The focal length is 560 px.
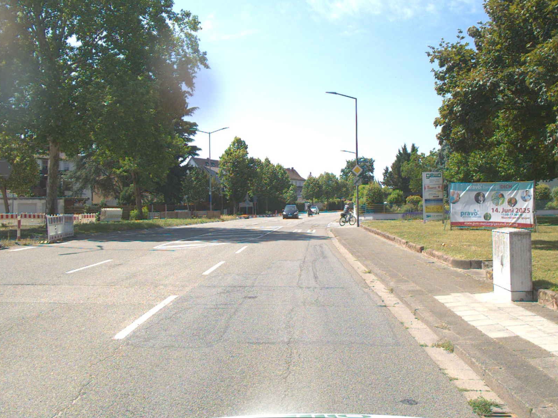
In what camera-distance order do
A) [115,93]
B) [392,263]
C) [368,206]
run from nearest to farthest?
1. [392,263]
2. [115,93]
3. [368,206]

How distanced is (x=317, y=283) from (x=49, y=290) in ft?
16.2

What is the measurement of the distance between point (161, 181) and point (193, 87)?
3559 cm

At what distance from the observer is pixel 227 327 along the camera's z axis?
23.2 ft

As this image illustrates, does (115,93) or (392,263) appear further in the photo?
(115,93)

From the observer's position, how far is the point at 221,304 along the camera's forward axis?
886cm

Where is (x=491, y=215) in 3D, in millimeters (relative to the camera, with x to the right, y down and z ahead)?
(8738, 258, 22860)

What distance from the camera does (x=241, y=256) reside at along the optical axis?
17248 mm

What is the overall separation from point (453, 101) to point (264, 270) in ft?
21.9

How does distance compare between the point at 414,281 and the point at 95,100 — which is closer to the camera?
the point at 414,281

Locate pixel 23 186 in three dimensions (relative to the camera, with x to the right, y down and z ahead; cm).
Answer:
(-2056, -172, 4597)

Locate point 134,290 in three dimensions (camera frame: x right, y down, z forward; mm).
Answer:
(-2586, 1389, 10181)

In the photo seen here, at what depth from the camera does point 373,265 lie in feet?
45.8

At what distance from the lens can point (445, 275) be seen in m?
11.2

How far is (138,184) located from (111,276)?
52065 mm

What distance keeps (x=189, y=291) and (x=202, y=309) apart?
1.79 metres

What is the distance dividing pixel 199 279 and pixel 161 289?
1427 millimetres

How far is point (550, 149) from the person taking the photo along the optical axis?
13.8m

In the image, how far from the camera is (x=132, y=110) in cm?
2819

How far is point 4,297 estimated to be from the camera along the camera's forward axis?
928 centimetres

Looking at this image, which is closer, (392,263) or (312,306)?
(312,306)

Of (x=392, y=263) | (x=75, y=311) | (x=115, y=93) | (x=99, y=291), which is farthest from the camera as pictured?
(x=115, y=93)

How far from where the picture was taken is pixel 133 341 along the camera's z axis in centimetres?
646
